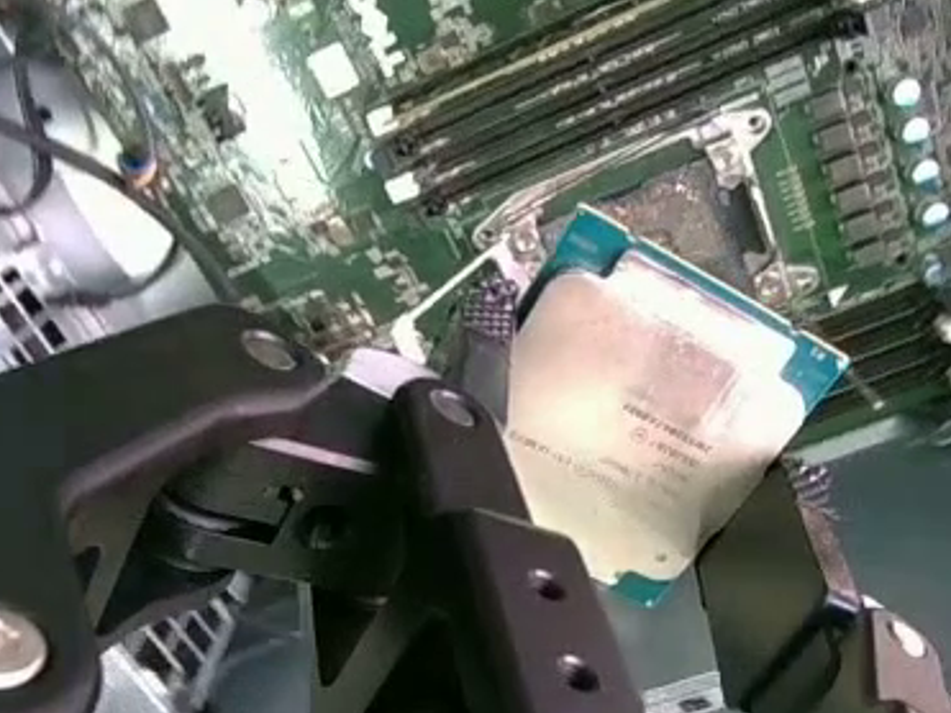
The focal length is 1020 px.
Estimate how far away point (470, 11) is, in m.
0.305
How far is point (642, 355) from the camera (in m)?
0.137
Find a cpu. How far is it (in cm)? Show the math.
Position in the image: (647, 406)
Edges: (511, 342), (754, 485)
Apparent size = √((754 - 511)² + (485 - 342)²) = 282 px
Actual size ≈ 4.0 cm
Distance = focal length × actual size / apparent size = 1020 × 4.0 / 282 = 14.5 cm
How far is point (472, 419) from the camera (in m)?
0.113
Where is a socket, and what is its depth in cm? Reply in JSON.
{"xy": [708, 198], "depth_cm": 33.1}
